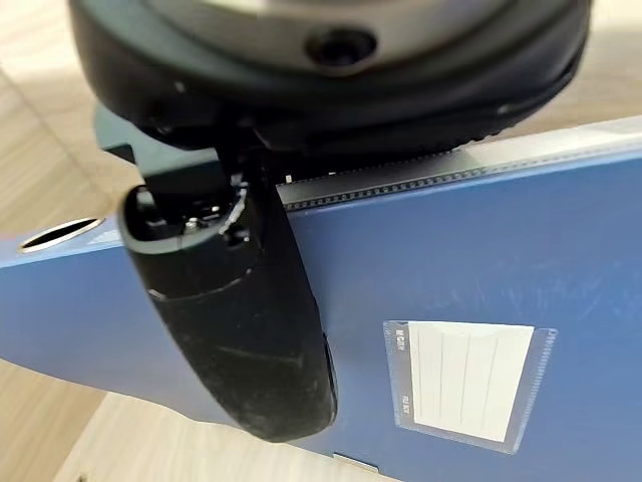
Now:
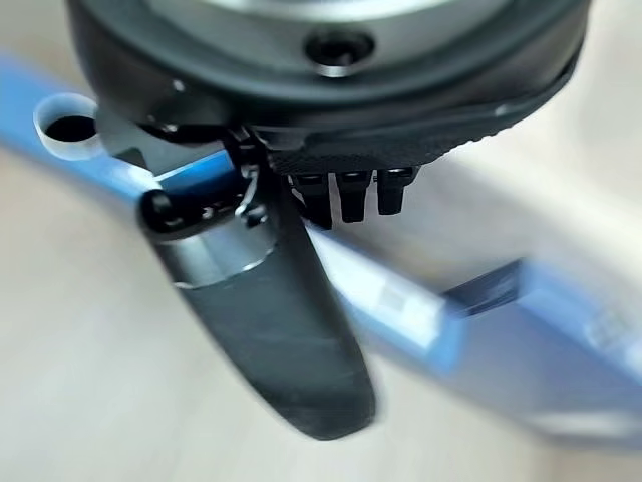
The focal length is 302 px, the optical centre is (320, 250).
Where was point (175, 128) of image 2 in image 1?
on the gripper
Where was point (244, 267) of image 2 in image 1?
moved
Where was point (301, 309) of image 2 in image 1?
moved
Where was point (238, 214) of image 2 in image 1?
moved
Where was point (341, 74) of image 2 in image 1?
moved
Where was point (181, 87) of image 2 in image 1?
on the gripper
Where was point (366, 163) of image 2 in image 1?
on the gripper
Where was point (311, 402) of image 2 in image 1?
on the gripper
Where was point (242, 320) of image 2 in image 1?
moved
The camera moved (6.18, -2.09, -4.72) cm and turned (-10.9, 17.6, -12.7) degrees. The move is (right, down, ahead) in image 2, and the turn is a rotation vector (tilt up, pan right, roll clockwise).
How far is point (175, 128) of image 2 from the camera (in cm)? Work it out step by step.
Same point in image 1: it moves with the camera, so can't triangulate
Depth ≈ 5.5 cm
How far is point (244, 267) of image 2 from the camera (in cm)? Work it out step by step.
Same point in image 1: it moved, so can't triangulate
Depth ≈ 5.8 cm
